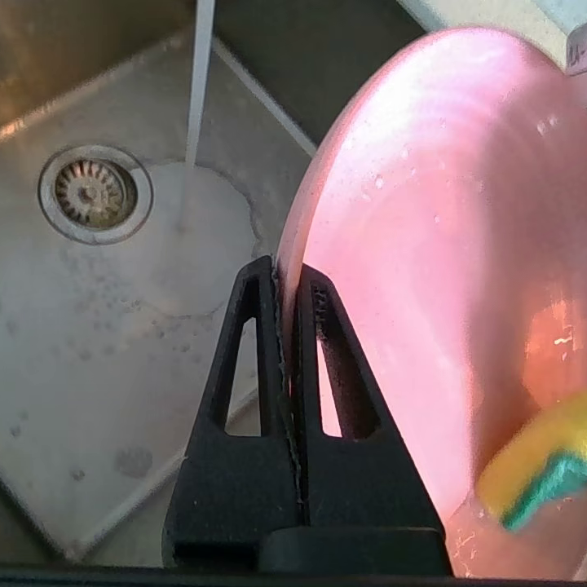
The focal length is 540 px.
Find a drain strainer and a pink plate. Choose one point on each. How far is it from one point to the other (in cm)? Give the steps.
Drain strainer: at (95, 186), depth: about 56.6 cm
Pink plate: at (457, 222), depth: about 19.8 cm
Offset across the image: about 23.9 cm
Depth offset = 56.6 - 19.8 = 36.8 cm
Straight-line distance = sqrt(offset across the image^2 + depth offset^2) = sqrt(23.9^2 + 36.8^2) = 43.9 cm
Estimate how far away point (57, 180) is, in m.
0.559
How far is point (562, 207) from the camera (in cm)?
21.1
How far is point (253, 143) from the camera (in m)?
0.618
